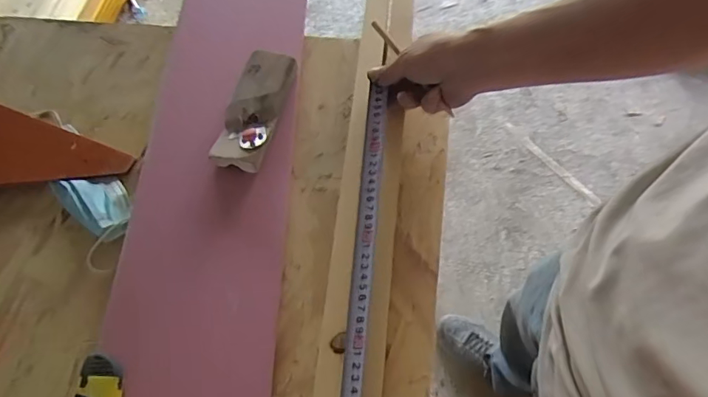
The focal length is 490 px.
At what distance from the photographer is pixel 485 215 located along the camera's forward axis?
4.563ft

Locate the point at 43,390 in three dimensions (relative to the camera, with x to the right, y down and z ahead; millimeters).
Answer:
(-296, 184, 466)

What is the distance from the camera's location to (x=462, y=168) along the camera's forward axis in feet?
4.87

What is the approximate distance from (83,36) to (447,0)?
1.43 meters

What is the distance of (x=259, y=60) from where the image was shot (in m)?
0.57

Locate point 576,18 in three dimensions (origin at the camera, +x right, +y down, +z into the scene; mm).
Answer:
(174, -142, 383)

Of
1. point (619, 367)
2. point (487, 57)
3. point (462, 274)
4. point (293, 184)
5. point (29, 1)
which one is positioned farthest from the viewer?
point (29, 1)

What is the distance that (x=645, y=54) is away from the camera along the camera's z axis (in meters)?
0.36

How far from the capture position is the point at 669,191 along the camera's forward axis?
0.843 feet

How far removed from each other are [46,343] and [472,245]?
3.540ft

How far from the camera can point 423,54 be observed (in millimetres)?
478

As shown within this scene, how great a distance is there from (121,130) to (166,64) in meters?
0.11

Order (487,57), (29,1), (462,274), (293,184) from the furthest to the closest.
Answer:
(29,1), (462,274), (293,184), (487,57)

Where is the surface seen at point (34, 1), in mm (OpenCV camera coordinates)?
(-1113, -686, 1700)

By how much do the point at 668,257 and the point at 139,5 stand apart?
219.6 cm

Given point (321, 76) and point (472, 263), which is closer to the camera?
point (321, 76)

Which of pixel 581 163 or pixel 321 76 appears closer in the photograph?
pixel 321 76

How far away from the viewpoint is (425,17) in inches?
68.96

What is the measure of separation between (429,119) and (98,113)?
402 millimetres

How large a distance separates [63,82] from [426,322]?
0.55m

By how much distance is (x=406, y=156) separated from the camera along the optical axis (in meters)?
0.54

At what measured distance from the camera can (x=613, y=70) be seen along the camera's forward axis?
387 mm

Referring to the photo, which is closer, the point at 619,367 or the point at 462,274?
the point at 619,367
